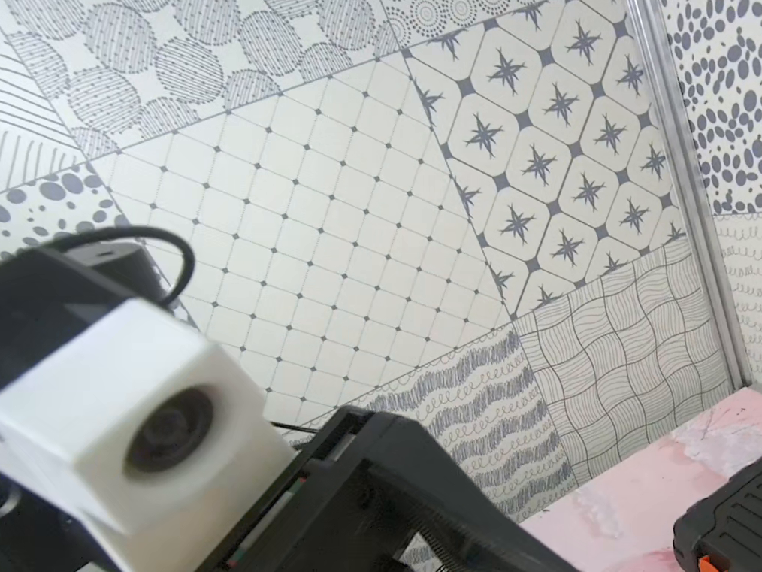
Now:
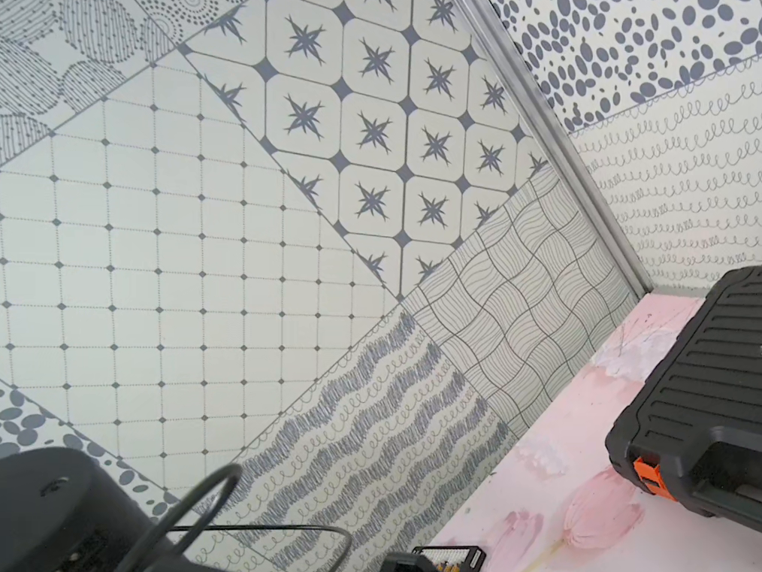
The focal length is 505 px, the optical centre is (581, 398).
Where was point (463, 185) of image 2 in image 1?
[601, 233]
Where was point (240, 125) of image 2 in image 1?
[428, 128]
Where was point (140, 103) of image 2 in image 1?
[356, 88]
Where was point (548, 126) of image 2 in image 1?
[696, 202]
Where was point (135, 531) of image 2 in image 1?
moved
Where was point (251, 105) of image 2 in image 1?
[444, 113]
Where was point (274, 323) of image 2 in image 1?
[399, 305]
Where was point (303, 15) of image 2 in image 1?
[512, 50]
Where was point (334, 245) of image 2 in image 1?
[472, 253]
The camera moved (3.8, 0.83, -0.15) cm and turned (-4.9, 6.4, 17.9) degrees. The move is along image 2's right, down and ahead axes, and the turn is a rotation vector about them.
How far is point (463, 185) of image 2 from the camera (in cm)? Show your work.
In image 1: (601, 233)
Lens distortion: small, but non-square pixels can throw off triangulation
Depth by eye: about 73.8 cm
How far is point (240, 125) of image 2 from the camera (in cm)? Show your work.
In image 1: (428, 128)
Lens distortion: small, but non-square pixels can throw off triangulation
Depth by eye: about 58.9 cm
